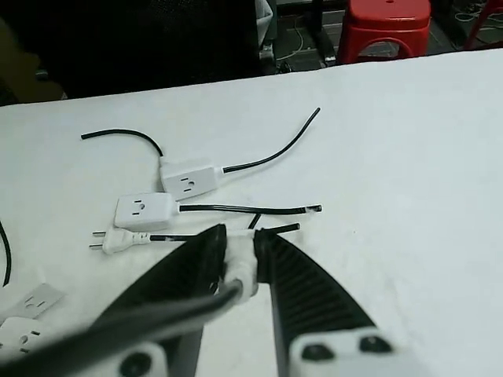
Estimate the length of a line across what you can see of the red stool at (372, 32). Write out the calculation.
Physical span: about 27.7 cm
Endpoints: (342, 32), (428, 32)
Span in the image = 428 - 342 = 86 px
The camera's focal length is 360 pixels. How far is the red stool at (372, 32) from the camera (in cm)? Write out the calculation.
Distance = focal length * physical span / span in the image = 360 * 27.7 / 86 = 116.0 cm
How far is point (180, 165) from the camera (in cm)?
32.9
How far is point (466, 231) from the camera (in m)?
0.290
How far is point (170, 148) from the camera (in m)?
0.391
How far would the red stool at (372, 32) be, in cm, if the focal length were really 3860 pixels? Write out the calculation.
Distance = focal length * physical span / span in the image = 3860 * 27.7 / 86 = 1243.3 cm
